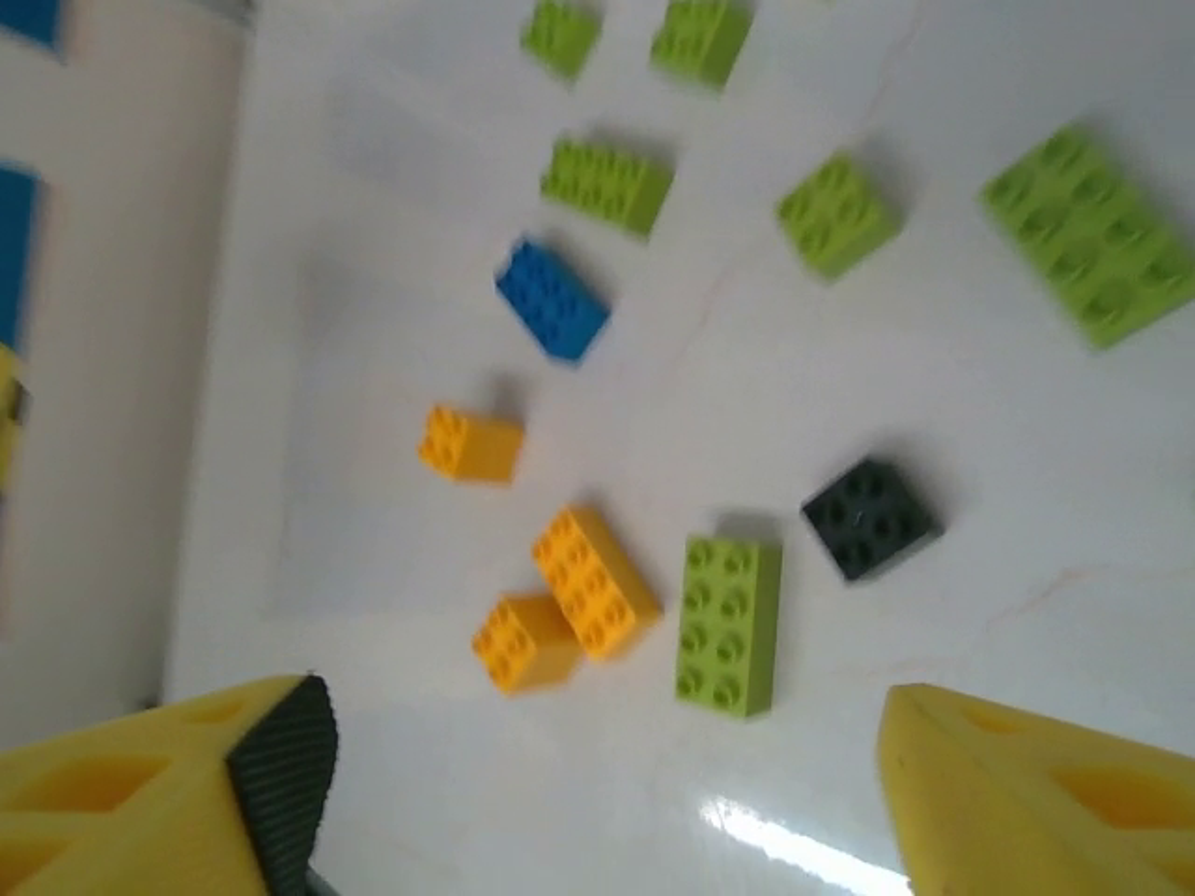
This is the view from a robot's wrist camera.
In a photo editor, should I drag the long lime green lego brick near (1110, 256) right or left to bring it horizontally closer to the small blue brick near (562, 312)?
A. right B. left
B
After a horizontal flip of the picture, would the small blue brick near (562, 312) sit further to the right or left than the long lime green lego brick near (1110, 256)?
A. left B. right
B
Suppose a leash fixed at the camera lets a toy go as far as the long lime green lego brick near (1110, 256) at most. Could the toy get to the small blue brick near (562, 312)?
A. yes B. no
B
